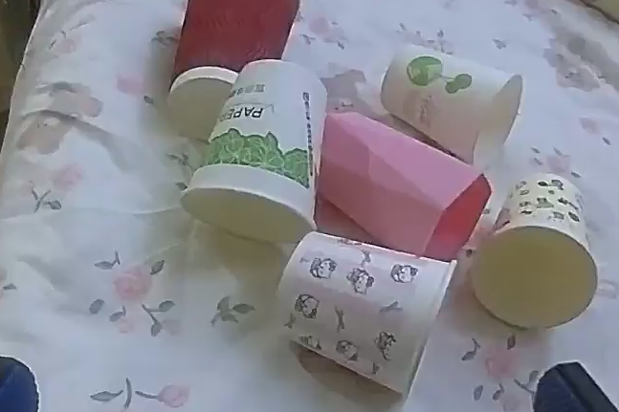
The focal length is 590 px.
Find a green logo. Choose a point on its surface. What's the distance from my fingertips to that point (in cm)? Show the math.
Where the fingertips would meet: pixel (283, 350), depth ≈ 13.1 cm
Green logo: pixel (230, 150), depth ≈ 28.5 cm
Forward = object depth - fingertip depth = 28.5 - 13.1 = 15.4 cm
Right of the fingertips ≈ -2.6 cm
Down from the fingertips ≈ -5.7 cm
Straight-line distance = √(forward² + right² + down²) = √(15.4² + (-2.6)² + (-5.7)²) = 16.6 cm
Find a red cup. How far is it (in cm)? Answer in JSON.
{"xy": [240, 12], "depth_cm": 38.0}
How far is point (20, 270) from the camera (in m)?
0.281
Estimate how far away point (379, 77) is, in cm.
44.4
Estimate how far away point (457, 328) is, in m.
0.306
